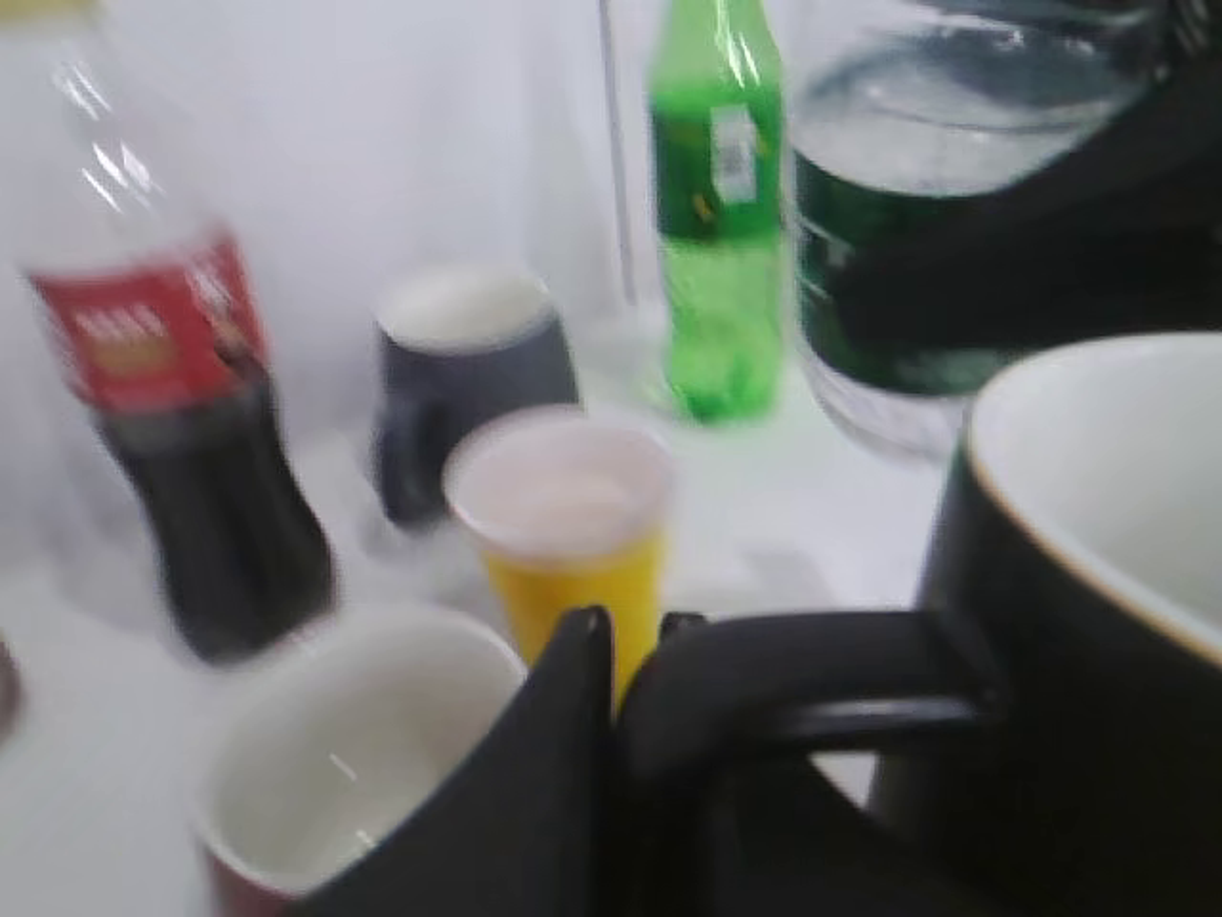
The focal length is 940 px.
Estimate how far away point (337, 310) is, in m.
0.470
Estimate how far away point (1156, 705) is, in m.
0.070
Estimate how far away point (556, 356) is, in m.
0.402
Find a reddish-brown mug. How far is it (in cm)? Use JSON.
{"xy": [342, 765], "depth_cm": 24.7}
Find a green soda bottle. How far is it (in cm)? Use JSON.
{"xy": [718, 213], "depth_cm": 40.6}
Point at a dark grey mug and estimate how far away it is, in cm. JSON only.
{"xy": [468, 373], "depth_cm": 37.4}
